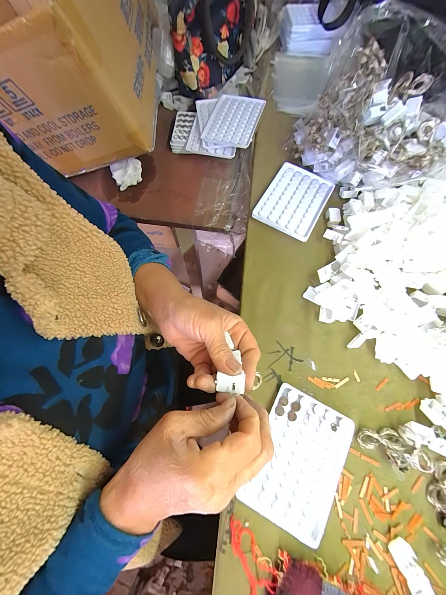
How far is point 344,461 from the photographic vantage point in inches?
10.31

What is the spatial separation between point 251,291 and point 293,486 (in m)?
0.232

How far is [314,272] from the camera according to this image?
0.335 metres

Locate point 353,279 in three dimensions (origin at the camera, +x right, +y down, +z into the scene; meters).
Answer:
(0.181, -0.024, 0.318)

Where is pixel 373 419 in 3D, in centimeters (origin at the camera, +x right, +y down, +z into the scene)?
(18.3, 14.7, 27.9)

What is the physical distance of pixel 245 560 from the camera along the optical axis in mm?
231

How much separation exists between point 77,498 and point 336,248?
0.407 meters

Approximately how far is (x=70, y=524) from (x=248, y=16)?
0.842 m

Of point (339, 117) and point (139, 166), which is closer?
point (339, 117)

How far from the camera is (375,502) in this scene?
0.822ft

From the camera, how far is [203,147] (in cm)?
43.2

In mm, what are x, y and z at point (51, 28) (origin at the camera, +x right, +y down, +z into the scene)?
(-175, -276, 236)

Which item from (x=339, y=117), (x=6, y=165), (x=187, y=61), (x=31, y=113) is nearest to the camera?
(x=6, y=165)

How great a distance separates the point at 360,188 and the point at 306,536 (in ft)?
1.470

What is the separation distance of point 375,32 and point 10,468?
0.634 m

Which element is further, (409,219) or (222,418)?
(409,219)

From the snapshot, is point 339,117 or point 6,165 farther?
point 339,117

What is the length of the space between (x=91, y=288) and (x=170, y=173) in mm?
326

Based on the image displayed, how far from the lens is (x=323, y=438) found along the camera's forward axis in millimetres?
267

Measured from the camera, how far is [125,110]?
12.53 inches

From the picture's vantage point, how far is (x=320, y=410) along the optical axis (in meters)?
0.273

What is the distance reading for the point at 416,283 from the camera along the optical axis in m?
0.315

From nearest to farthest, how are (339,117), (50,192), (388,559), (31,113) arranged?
(50,192), (388,559), (31,113), (339,117)
